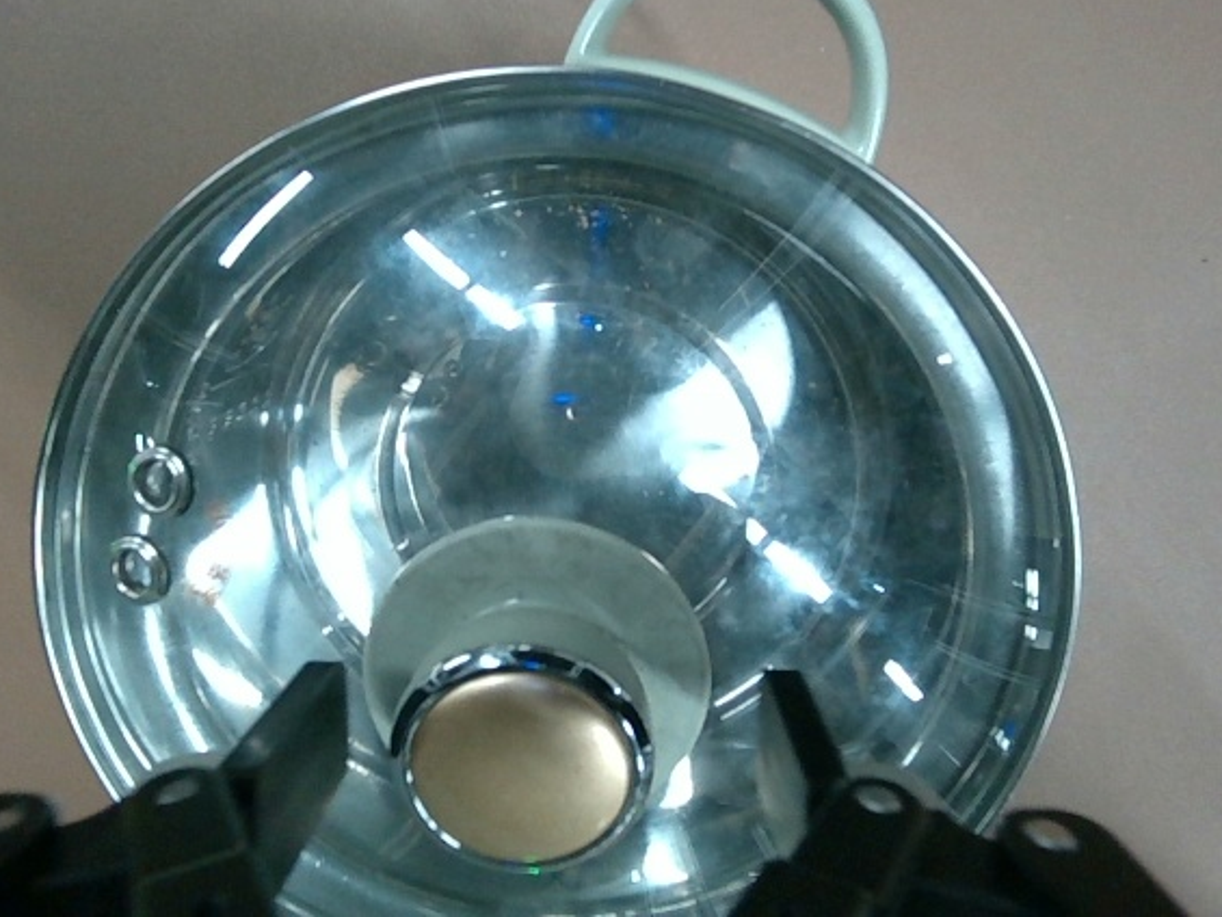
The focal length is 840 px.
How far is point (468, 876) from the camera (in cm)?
19.8
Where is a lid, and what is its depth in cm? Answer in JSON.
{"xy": [496, 306], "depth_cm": 20.9}
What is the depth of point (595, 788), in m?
0.139
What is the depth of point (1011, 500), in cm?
19.0
